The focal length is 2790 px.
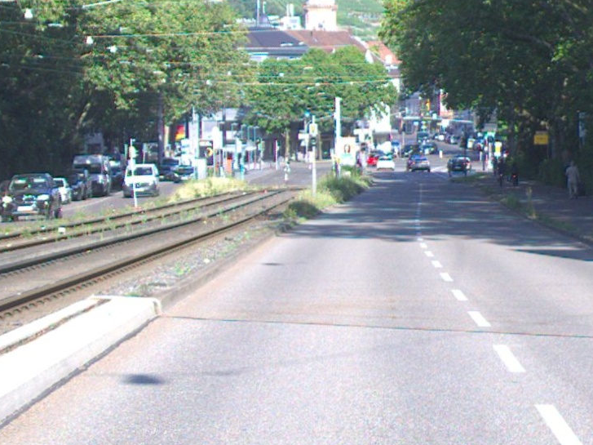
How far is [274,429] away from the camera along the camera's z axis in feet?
55.0

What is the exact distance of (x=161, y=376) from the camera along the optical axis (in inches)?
820

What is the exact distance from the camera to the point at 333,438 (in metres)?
16.2

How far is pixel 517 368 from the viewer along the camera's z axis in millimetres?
21609

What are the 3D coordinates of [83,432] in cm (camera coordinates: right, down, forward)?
(-124, 122, 1644)

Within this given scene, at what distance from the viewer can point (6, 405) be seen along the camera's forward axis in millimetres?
16557

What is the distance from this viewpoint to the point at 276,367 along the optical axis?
71.5 feet

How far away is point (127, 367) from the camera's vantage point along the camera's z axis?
21.9m

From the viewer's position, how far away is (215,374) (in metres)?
21.2

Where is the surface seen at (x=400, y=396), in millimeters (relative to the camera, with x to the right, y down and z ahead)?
(713, 1181, 19171)

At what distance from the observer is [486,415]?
1770cm

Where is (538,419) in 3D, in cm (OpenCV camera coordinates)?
(151, 122, 1743)
